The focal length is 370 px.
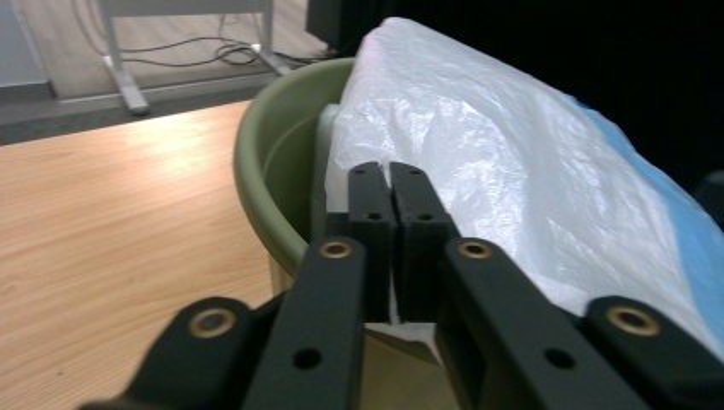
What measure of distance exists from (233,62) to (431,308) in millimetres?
2173

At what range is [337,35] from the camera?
191.6 cm

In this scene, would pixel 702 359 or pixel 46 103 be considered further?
pixel 46 103

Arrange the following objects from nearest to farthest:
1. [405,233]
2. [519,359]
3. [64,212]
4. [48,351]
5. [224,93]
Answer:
[519,359]
[405,233]
[48,351]
[64,212]
[224,93]

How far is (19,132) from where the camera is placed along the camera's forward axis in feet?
4.234

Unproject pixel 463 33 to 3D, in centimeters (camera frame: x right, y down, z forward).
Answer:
(39.1, -65.9, 141.5)

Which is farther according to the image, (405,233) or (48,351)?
(48,351)

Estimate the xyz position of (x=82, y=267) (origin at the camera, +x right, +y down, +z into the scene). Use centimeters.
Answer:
(-23.8, 5.3, 31.4)

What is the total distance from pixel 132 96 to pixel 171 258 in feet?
4.930

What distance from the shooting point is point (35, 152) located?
0.401 meters

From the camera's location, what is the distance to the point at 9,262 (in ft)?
1.002

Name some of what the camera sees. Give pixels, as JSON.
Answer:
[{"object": "green bucket", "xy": [265, 154]}]

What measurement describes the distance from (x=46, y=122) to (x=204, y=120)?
1285 millimetres

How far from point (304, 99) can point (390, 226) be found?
161 mm

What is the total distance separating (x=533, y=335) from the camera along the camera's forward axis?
0.051m

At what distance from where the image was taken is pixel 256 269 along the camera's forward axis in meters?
0.346

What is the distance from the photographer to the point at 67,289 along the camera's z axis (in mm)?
298

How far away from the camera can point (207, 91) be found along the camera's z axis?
1725 mm
